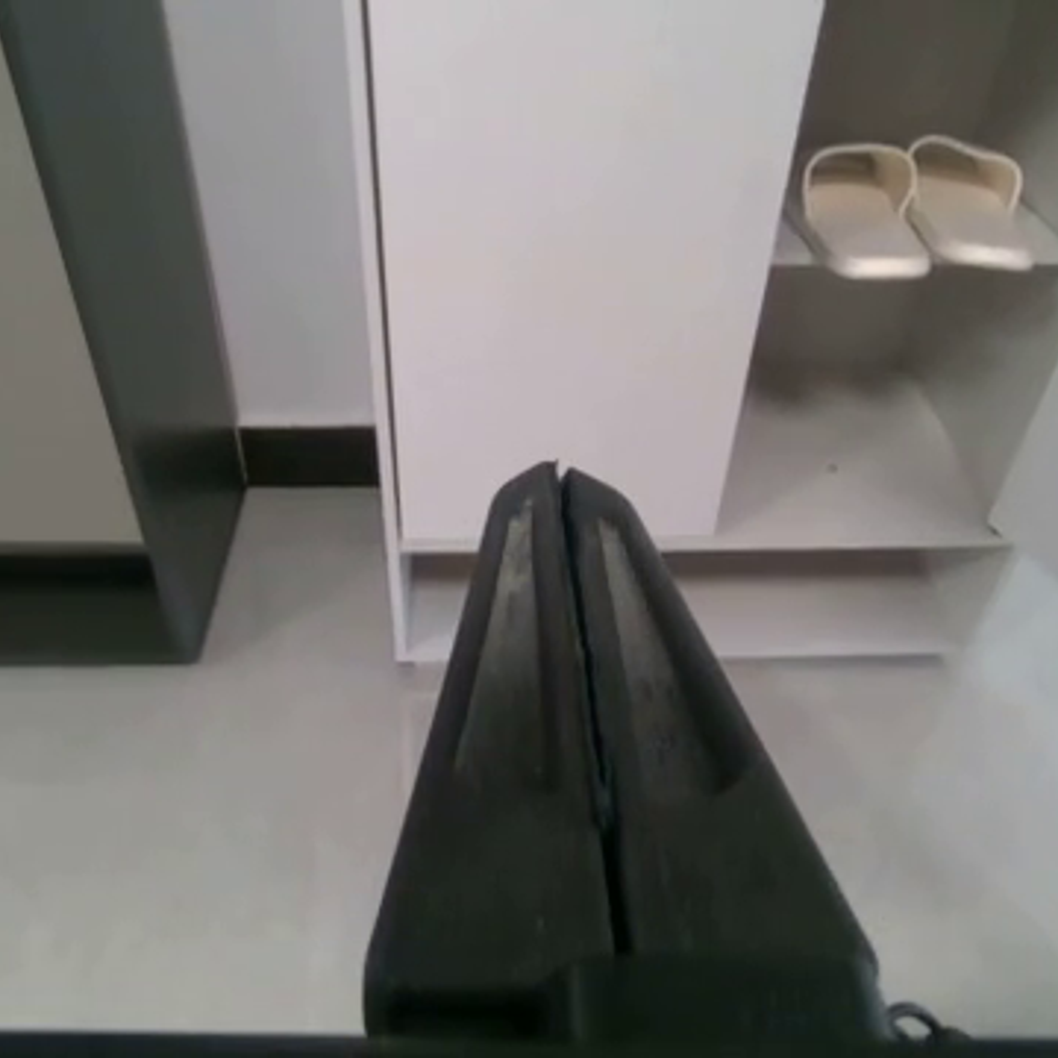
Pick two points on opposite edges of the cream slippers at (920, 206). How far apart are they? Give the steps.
True size ≈ 15.8 cm
Edge pixels: (797, 216), (1017, 199)
Size in pixels = √((1017 − 797)² + (216 − 199)²) = 221 px
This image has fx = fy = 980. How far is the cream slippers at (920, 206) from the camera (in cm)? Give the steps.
Distance from the camera = focal length × true size / size in pixels = 980 × 15.8 / 221 = 70.1 cm
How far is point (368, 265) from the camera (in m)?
0.609
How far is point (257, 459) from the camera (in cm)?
101.1
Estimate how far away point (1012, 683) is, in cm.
83.0
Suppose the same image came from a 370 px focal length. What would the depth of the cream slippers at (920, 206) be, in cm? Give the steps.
Distance from the camera = focal length × true size / size in pixels = 370 × 15.8 / 221 = 26.5 cm
